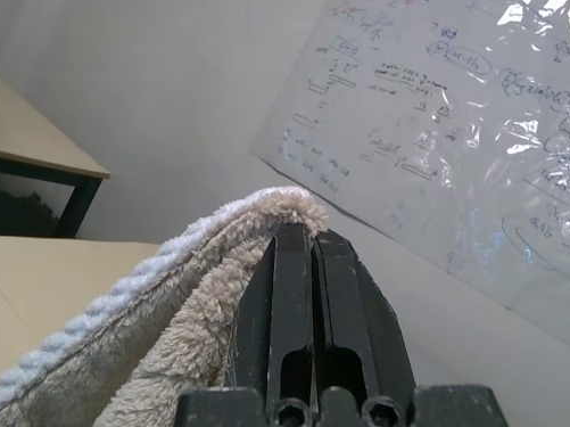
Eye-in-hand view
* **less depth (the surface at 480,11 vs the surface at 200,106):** surface at 480,11
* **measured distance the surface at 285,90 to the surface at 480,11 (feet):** 2
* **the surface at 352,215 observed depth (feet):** 4
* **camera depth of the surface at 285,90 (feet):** 5
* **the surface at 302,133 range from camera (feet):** 4
